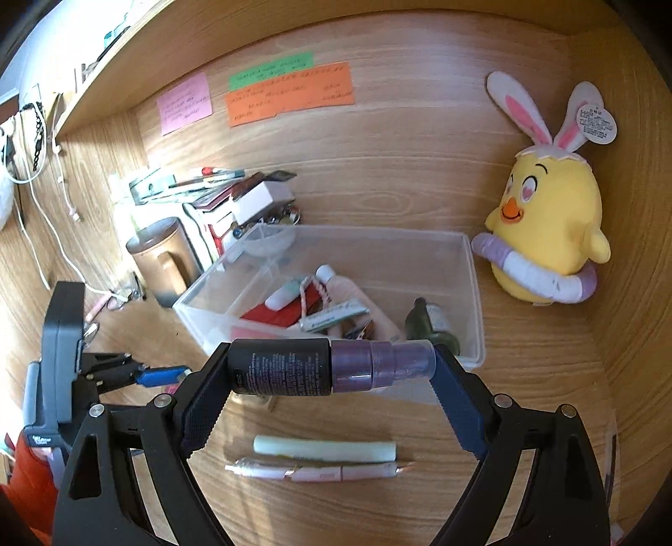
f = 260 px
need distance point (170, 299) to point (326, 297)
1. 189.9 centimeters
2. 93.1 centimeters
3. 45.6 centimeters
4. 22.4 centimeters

4

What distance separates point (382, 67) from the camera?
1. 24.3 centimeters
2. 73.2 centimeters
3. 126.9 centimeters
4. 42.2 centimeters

1

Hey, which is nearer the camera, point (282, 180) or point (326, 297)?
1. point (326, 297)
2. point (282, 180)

1

